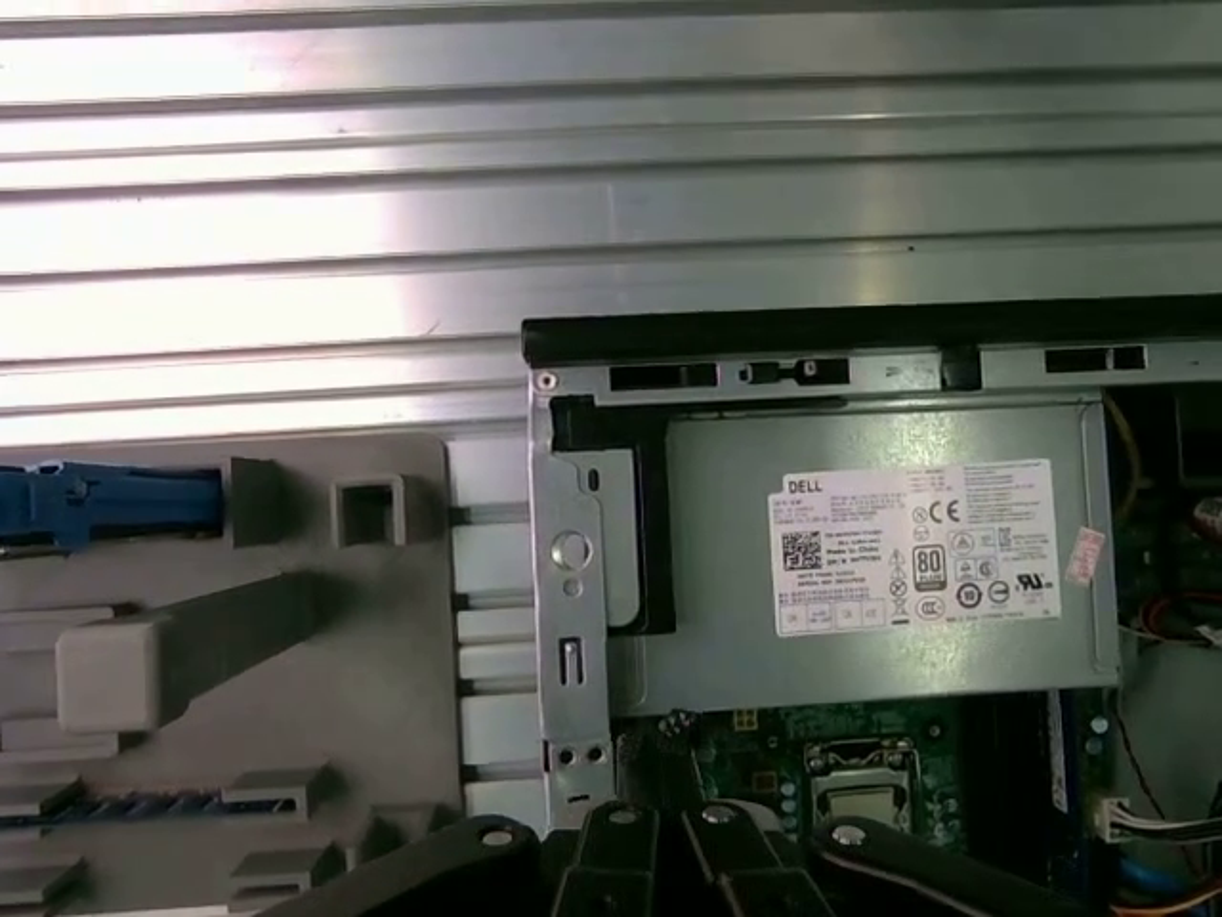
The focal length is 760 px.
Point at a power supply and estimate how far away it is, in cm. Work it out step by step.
Pixel: (879, 554)
Edge pixels: (848, 402), (866, 699)
Apparent size = sqrt((866 - 848)**2 + (699 - 402)**2) = 298 px
True size ~ 7.8 cm
Distance from the camera = focal length * true size / apparent size = 760 * 7.8 / 298 = 19.9 cm
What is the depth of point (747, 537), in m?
0.197
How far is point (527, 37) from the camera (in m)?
0.357
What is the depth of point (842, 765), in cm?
33.3
